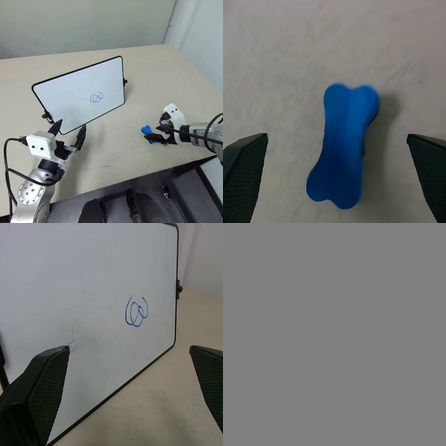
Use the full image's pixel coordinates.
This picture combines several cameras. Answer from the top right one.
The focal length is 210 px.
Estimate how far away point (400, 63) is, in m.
0.144
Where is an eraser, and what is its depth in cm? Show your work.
Pixel: (344, 144)
Edges: (331, 201), (354, 88)
Size in pixels = √((354 - 331)² + (201 - 88)²) = 115 px
True size ≈ 7.1 cm
Depth = focal length · true size / size in pixels = 210 · 7.1 / 115 = 13.0 cm
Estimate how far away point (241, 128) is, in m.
0.189
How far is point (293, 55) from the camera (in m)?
0.185
